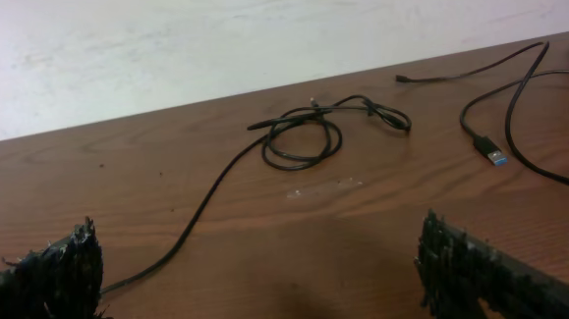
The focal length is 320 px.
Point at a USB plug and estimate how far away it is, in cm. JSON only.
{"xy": [485, 146], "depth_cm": 35.3}
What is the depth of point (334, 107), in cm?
48.7
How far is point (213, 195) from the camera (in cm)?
37.9
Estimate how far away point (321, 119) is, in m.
0.469
